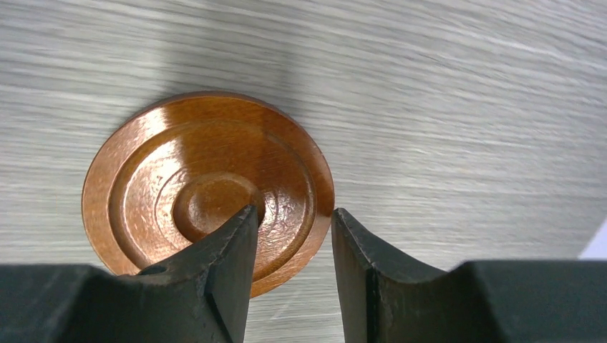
Operator: Which has the larger distance to the camera, point column 133, row 209 or point column 524, row 113? Tell me briefly.
Robot: Probably point column 524, row 113.
Operator: Is point column 378, row 61 at a shallower depth than point column 151, row 289?
Robot: No
Operator: Next: point column 273, row 284 or point column 363, row 82, which is closer to the camera? Tell me briefly.
Robot: Closer: point column 363, row 82
Operator: Does point column 535, row 122 lie beyond 10 inches of the camera?
Robot: No
Operator: Between point column 524, row 113 and point column 363, row 82, what's the distance in inches? Tell me briefly.
Robot: Roughly 3.9 inches.
